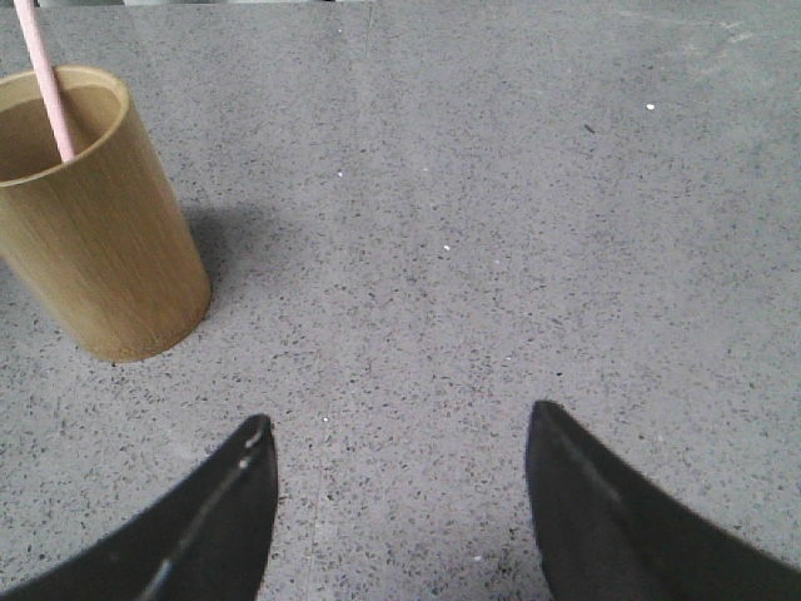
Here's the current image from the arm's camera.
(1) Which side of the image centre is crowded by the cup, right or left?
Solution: Left.
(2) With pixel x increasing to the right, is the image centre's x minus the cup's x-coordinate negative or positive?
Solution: Positive.
